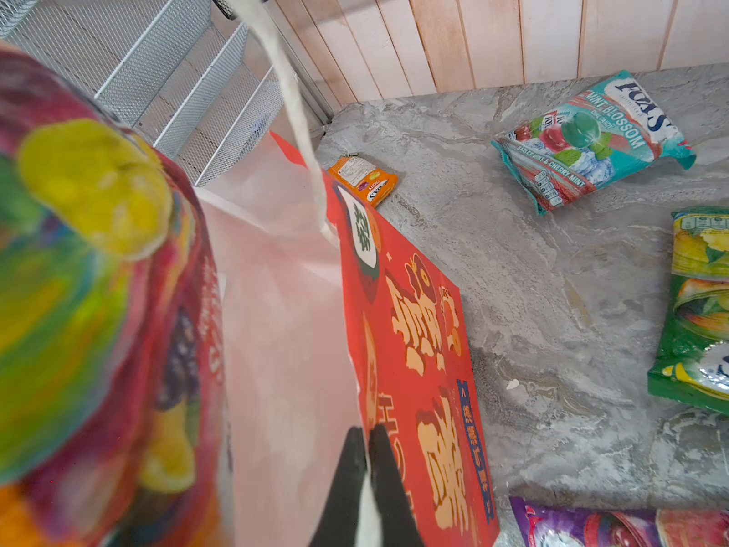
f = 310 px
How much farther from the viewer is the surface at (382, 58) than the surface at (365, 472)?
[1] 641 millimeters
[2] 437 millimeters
[2] 437 millimeters

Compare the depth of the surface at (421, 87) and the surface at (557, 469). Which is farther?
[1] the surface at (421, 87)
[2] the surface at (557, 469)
[1] the surface at (421, 87)

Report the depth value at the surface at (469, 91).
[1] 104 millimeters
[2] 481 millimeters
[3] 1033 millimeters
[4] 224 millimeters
[2] 481 millimeters

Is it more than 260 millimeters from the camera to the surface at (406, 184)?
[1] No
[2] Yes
[2] Yes

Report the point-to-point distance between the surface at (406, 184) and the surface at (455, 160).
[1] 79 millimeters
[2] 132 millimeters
[1] 79 millimeters

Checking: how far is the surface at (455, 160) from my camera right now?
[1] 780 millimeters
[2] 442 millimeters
[2] 442 millimeters

